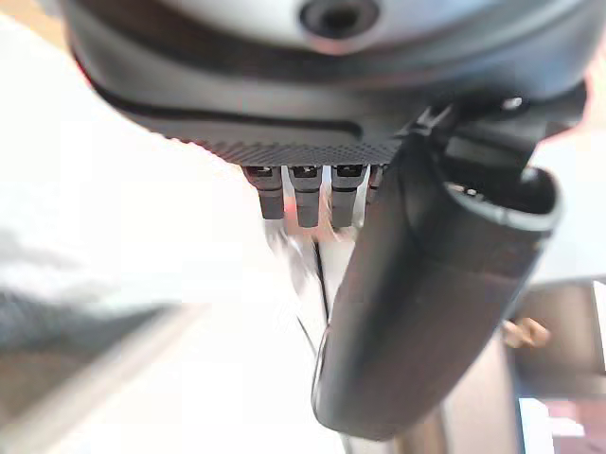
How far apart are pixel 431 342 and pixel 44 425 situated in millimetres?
194

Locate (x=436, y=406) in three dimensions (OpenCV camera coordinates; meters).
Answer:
(0.034, 0.048, 0.082)

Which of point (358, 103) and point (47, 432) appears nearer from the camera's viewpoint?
point (358, 103)

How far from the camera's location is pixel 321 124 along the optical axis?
0.204 ft

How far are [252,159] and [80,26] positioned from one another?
5.0cm

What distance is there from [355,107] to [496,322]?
0.178 feet

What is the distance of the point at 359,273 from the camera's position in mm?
76

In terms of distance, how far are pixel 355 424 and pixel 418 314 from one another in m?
0.053

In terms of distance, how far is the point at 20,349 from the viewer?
0.517ft

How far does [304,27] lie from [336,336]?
0.076 metres

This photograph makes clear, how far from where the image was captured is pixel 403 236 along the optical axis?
6.1 centimetres

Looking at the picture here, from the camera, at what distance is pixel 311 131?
6.6cm

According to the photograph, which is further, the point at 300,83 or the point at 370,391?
the point at 370,391

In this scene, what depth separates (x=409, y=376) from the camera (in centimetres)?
7.6

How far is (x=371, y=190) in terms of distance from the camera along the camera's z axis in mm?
141

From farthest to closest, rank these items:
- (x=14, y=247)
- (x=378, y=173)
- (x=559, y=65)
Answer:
1. (x=14, y=247)
2. (x=378, y=173)
3. (x=559, y=65)

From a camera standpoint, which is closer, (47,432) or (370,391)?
(370,391)

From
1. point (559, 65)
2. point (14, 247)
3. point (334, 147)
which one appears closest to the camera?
point (559, 65)

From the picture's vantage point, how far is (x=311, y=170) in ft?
0.448

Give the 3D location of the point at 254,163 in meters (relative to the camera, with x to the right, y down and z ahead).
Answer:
(-0.021, -0.025, 0.094)

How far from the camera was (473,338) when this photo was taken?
0.214ft

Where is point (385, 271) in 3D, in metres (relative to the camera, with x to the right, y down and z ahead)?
(0.016, 0.008, 0.067)
